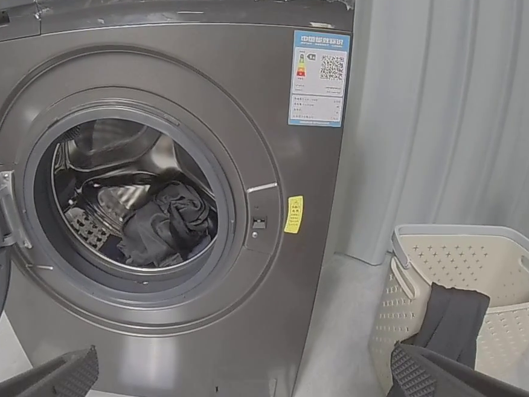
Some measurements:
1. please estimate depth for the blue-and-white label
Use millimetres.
Around 339 mm.
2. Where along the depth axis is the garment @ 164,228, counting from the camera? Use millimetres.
Around 583 mm.
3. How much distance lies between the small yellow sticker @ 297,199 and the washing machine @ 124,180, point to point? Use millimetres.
Around 475 mm.
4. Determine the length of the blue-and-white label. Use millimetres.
Around 110 mm.
